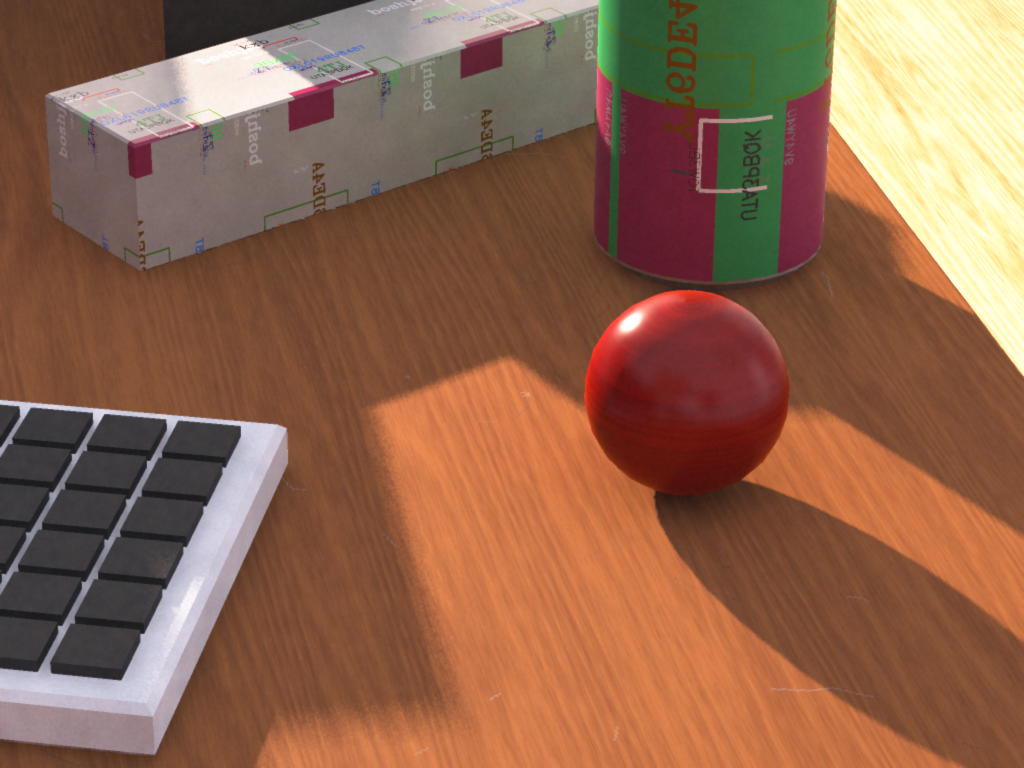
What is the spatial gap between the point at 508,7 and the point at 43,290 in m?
0.179

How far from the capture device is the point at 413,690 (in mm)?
723

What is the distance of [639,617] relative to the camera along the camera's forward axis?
29.57 inches

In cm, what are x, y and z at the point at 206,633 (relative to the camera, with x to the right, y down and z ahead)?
(-7.0, 5.7, 73.6)

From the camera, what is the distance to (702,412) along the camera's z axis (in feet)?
2.527

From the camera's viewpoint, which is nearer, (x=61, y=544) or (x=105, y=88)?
(x=61, y=544)

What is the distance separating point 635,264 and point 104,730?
0.264 metres

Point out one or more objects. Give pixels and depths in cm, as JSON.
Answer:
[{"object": "ball", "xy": [687, 392], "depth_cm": 77.0}]

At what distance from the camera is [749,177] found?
0.881 m

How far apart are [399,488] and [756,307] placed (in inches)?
5.52

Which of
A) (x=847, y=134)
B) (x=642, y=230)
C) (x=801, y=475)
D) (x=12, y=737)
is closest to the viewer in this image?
(x=12, y=737)

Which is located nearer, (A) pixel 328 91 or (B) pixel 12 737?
(B) pixel 12 737

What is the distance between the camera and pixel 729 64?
864 mm

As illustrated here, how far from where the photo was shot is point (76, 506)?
760mm

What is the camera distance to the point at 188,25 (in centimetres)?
100.7

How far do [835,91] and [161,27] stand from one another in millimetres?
2050

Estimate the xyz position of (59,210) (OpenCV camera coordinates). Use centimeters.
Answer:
(-13.2, -5.1, 93.5)

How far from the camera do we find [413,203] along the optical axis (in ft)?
3.119
